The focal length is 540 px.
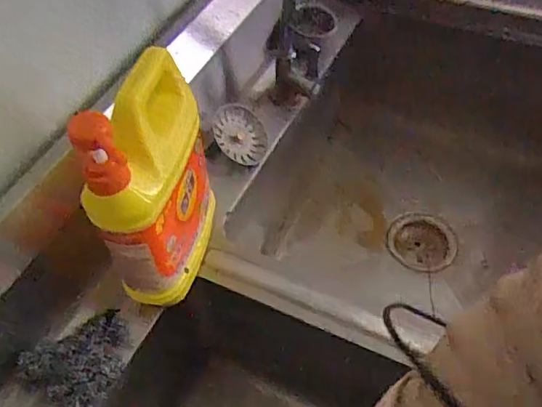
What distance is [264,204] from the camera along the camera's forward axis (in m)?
0.834

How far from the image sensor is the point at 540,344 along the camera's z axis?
248 millimetres

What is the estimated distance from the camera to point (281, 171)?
83.4 centimetres

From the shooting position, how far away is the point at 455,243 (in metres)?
0.862

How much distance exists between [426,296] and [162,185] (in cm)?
54.3

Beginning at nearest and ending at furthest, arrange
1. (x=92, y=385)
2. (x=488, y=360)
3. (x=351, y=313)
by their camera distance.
(x=488, y=360) → (x=92, y=385) → (x=351, y=313)

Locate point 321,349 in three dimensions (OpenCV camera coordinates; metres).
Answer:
(0.062, 0.179, 0.665)

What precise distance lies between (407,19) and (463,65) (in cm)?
12.2

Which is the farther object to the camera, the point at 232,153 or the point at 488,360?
the point at 232,153

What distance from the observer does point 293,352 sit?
0.677 meters

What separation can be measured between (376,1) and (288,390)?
0.608 m

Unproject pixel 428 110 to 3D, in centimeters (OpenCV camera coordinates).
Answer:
(29.4, -17.3, 101.1)

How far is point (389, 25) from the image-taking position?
910 millimetres

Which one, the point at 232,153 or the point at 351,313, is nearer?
the point at 351,313

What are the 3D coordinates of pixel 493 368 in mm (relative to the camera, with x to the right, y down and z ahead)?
(114, 84, 276)

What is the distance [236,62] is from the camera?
2.423ft

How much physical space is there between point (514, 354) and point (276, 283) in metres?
0.322

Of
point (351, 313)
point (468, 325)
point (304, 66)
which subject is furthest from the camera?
point (304, 66)

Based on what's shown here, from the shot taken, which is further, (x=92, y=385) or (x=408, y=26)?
(x=408, y=26)

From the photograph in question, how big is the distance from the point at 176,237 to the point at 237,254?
111mm

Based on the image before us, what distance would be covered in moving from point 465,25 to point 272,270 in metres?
0.523

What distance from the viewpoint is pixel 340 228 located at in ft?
2.821

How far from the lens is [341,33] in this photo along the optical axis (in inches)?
32.43
